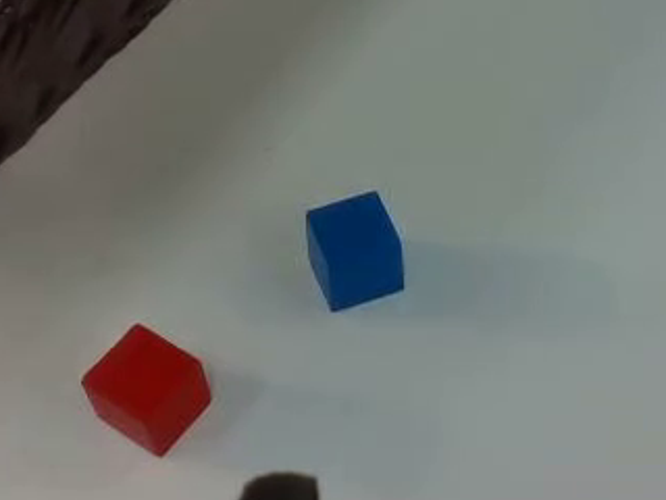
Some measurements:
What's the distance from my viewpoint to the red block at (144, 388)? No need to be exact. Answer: 43 cm.
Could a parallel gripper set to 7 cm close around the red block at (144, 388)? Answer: Yep.
